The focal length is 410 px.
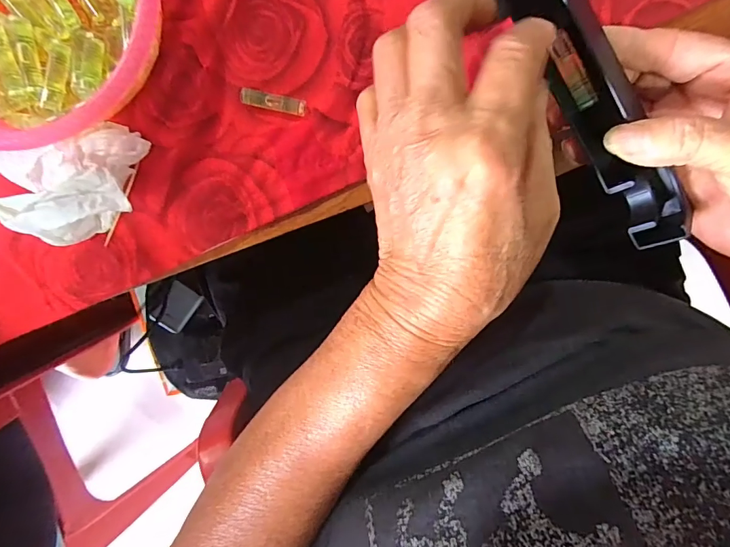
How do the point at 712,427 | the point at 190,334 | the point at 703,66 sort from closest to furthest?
the point at 712,427
the point at 703,66
the point at 190,334

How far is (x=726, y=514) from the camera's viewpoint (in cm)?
13.0

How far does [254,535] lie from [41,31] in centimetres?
29.8

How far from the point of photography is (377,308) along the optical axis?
190 millimetres

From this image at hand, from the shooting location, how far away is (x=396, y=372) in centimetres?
18.2

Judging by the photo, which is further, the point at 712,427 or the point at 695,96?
the point at 695,96

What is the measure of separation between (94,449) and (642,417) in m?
0.91

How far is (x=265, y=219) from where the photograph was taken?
27.5cm

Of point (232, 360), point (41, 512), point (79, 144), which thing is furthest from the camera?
point (41, 512)

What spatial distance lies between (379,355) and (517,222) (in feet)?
0.27

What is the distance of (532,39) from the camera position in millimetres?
152

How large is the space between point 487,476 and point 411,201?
121 mm

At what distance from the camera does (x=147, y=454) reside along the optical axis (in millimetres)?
819

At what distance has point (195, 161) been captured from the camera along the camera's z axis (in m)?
0.27

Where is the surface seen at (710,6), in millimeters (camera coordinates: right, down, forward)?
(225, -174, 255)

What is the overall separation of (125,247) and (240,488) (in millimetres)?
169

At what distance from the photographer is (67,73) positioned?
23.9 cm

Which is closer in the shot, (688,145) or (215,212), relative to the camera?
(688,145)

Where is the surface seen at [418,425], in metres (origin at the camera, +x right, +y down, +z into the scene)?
(0.029, 0.082, 0.221)

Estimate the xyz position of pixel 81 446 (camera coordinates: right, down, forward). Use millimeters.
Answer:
(-513, 313, 764)

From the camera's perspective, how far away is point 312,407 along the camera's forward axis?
0.20 meters

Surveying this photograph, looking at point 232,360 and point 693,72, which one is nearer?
point 693,72

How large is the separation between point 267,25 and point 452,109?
17.2 centimetres
